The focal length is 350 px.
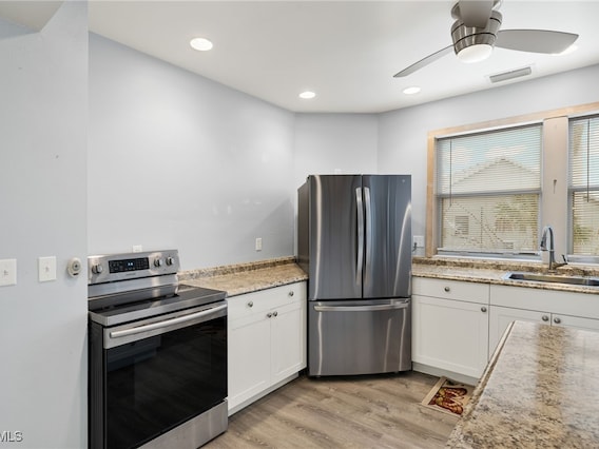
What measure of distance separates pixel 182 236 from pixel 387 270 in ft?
5.63

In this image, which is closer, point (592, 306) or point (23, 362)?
point (23, 362)

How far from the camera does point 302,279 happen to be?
2.89 metres

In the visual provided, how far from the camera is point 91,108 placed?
2.13m

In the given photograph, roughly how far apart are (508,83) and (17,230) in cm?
373

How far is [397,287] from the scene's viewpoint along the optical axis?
118 inches

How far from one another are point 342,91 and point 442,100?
3.56 ft

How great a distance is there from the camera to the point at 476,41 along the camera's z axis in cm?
172

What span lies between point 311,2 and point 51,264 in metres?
1.89

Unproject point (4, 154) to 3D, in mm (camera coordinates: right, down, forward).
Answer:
(-1264, -301, 1434)

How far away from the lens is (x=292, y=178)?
3800mm

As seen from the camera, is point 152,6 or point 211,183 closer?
point 152,6

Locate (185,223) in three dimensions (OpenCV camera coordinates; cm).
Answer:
(-90, 0, 269)

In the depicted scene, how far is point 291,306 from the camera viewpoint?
2.81 meters

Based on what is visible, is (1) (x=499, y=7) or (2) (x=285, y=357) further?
(2) (x=285, y=357)

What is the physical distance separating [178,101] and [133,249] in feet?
3.91

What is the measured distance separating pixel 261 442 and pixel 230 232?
163cm

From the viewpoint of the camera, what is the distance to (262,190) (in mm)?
3422

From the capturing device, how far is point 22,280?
1480 mm

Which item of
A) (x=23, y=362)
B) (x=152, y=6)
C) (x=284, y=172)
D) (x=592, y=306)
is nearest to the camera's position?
(x=23, y=362)

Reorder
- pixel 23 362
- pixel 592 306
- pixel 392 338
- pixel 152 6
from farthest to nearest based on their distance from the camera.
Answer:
pixel 392 338 → pixel 592 306 → pixel 152 6 → pixel 23 362

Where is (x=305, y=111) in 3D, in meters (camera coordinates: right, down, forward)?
(0.06, -1.24, 3.79)

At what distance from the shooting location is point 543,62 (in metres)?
2.72
